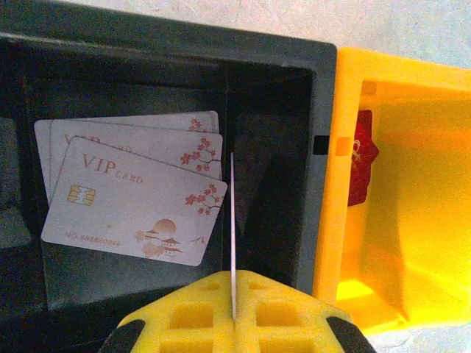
With the black bin at [54, 79] as the reference, the card at [157, 209] lies to the right in the picture.
The way the card at [157, 209] must go, vertically in the frame, to land at the black bin at [54, 79] is up.
